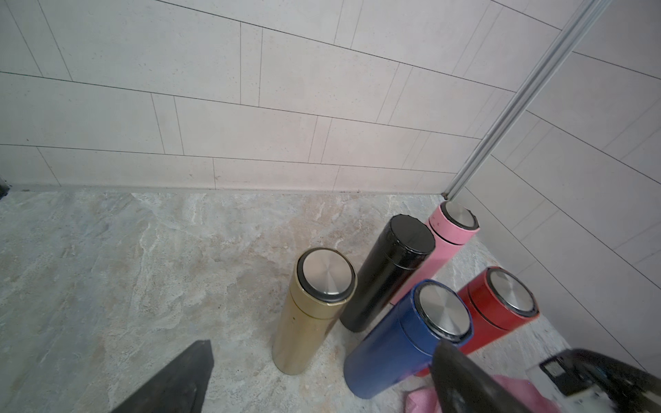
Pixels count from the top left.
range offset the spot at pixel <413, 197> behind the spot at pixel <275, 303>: 33.8 cm
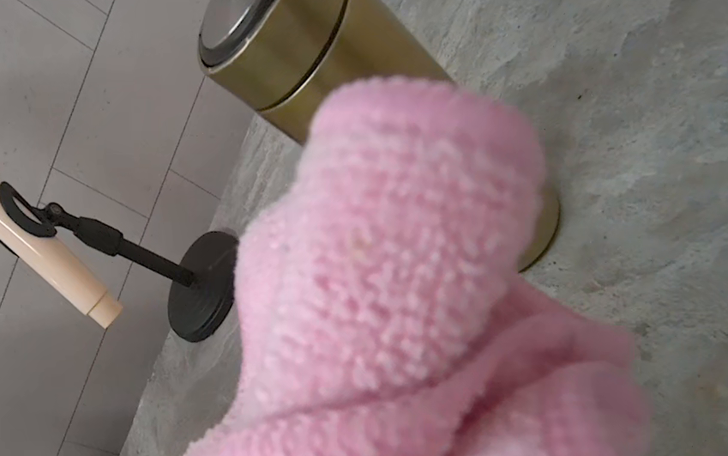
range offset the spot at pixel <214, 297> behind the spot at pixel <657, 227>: 23.2 cm
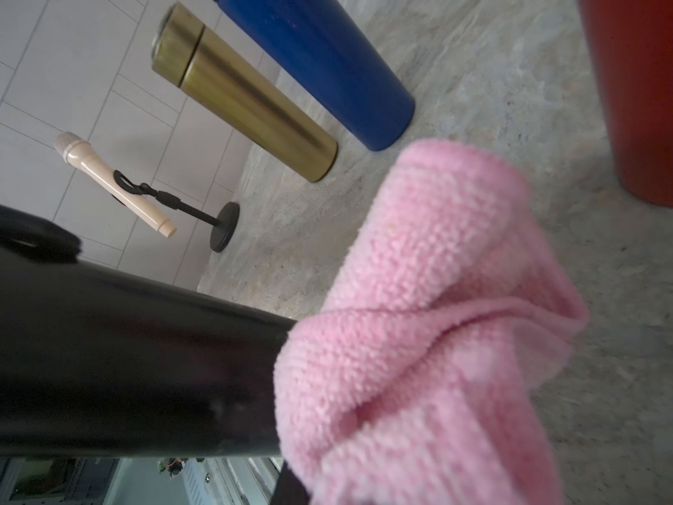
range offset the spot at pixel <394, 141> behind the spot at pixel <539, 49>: 8.4 cm
